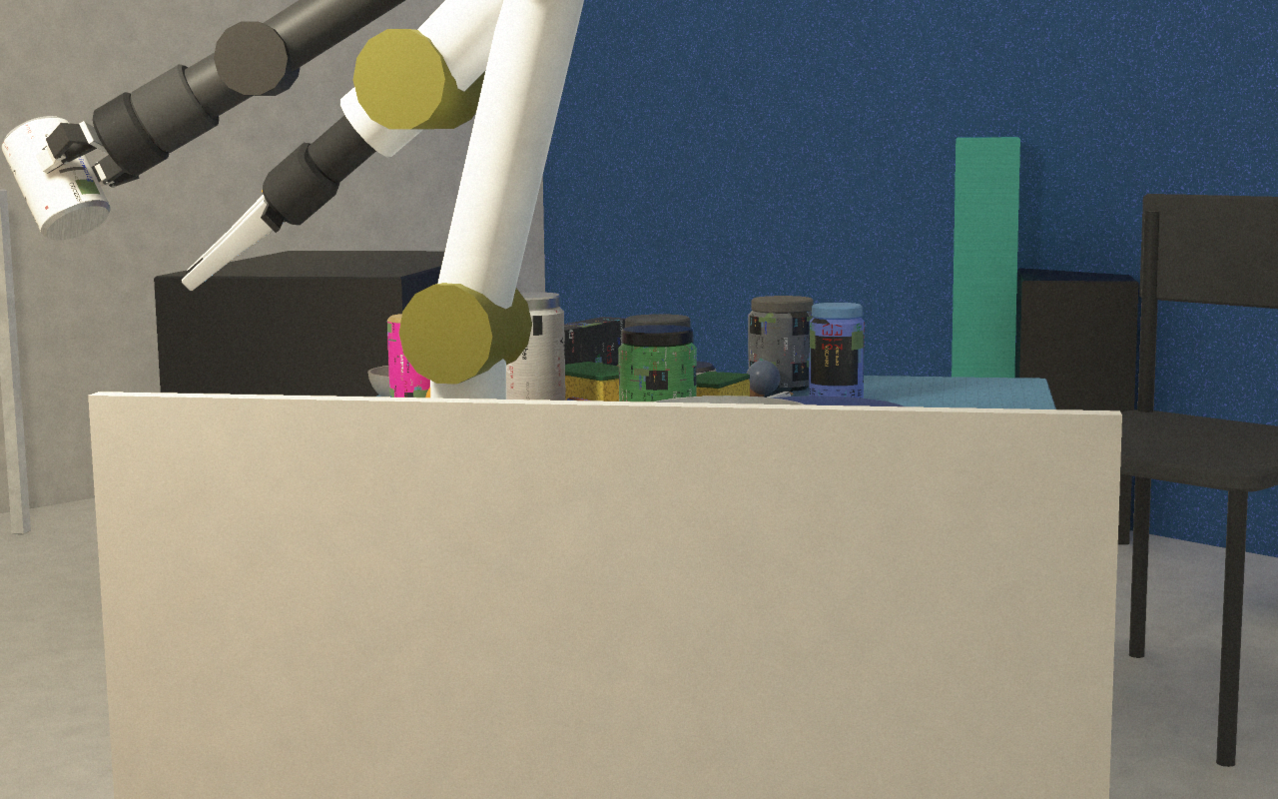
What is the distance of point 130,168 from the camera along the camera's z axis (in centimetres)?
173.9

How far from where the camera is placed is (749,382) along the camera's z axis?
6.647ft

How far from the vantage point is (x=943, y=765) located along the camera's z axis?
138.2 cm

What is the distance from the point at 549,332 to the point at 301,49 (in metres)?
0.43

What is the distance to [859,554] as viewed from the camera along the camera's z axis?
1367mm

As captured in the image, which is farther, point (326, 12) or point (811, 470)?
point (326, 12)

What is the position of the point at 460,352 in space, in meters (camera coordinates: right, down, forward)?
(-0.160, -0.043, 1.519)

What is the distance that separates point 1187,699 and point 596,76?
119.69 inches

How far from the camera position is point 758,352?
2.15 meters

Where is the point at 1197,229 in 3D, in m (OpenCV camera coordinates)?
(0.973, -0.297, 2.952)

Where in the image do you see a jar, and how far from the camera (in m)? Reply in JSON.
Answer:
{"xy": [837, 350], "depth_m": 2.034}

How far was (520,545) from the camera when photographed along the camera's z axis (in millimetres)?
1419

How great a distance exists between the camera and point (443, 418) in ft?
4.64

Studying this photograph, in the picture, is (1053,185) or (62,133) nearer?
(62,133)

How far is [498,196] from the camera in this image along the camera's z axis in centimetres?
150.4

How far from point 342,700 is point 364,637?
6.2 cm

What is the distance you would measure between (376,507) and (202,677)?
0.23 m

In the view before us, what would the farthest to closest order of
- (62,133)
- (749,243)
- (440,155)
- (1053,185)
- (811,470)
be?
1. (440,155)
2. (749,243)
3. (1053,185)
4. (62,133)
5. (811,470)
